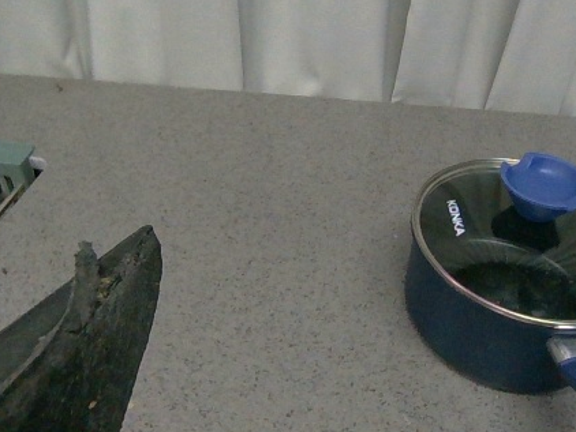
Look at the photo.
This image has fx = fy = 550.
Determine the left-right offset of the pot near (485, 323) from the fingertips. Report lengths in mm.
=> 88 to the right
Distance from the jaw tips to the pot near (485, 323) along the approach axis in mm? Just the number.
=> 168
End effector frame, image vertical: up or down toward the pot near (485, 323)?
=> down
